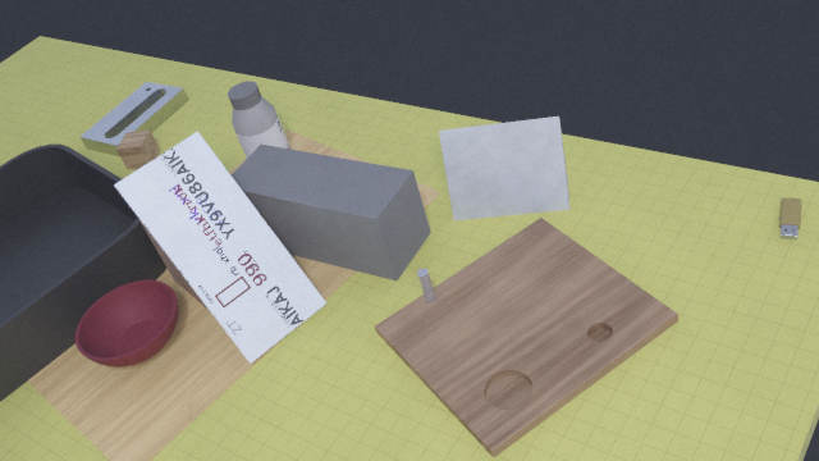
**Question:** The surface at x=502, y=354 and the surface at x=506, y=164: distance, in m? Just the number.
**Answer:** 0.18

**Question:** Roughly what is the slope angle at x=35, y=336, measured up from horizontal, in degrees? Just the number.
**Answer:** 90

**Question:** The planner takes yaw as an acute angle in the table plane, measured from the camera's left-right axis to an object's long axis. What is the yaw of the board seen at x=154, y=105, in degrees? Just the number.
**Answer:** 59

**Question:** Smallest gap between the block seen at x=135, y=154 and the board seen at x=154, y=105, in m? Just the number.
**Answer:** 0.01

